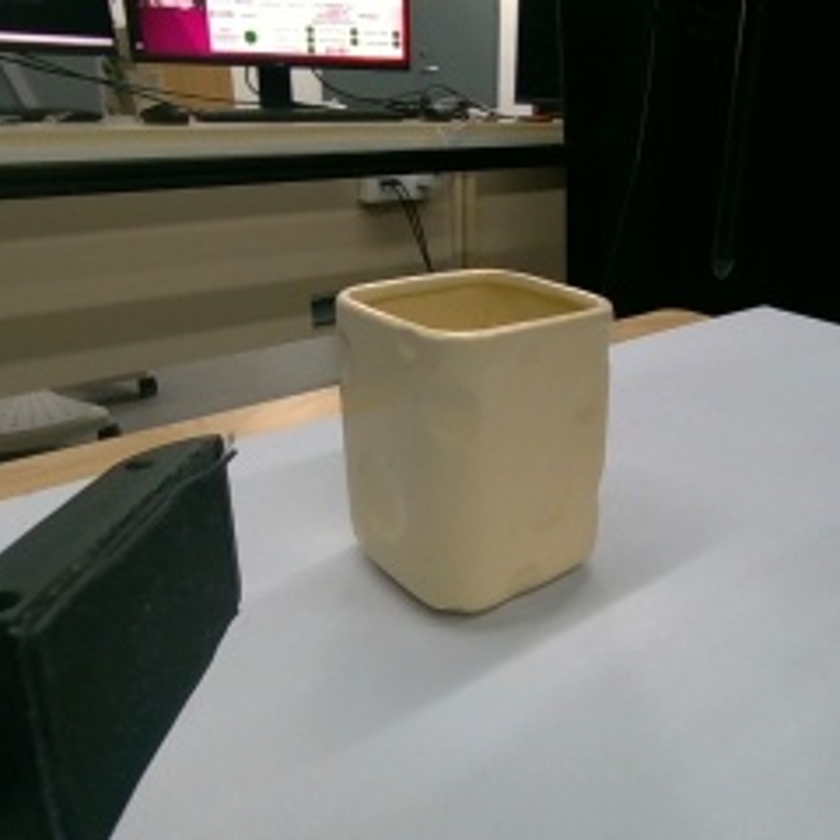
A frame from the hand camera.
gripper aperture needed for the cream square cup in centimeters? 9.6 centimeters
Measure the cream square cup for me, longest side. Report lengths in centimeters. 13.7 centimeters
